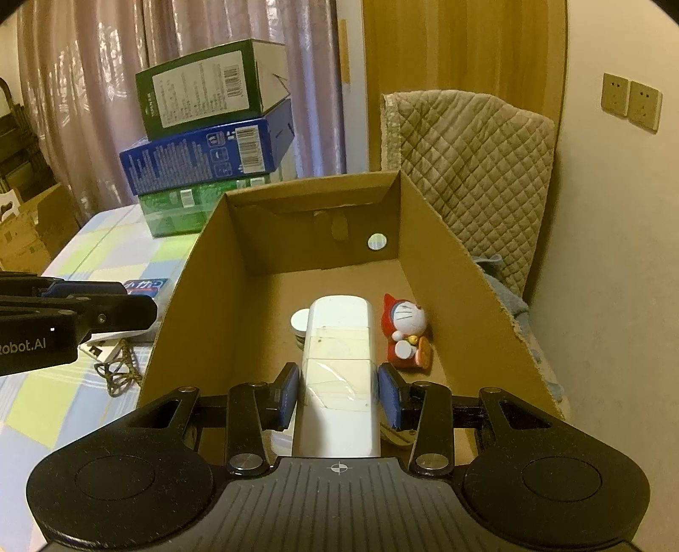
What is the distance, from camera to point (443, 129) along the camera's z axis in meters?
0.558

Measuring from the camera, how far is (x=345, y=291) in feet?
1.280

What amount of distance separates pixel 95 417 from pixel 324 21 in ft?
4.894

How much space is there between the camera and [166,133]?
404mm

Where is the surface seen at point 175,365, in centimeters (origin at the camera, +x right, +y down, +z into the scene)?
(-11.0, 4.8, 18.9)

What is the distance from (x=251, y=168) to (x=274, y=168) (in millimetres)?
35

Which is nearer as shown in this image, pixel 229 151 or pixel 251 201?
pixel 251 201

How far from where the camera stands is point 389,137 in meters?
0.564

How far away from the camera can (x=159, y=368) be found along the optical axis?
169 millimetres

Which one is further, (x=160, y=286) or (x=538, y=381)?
(x=160, y=286)

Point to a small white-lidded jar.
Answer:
[298,321]

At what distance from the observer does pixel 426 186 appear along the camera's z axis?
620 millimetres

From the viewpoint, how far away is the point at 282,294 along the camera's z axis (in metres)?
0.392

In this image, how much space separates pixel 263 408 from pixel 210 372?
0.589ft

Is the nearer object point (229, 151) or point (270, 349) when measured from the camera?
point (270, 349)

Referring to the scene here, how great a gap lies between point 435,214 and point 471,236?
1.608 ft

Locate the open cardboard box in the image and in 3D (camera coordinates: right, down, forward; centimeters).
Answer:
(444, 238), at (8.7, -4.6, 24.8)

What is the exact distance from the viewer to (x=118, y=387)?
0.962 feet

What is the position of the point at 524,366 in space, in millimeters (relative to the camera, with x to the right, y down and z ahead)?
(101, 39, 149)
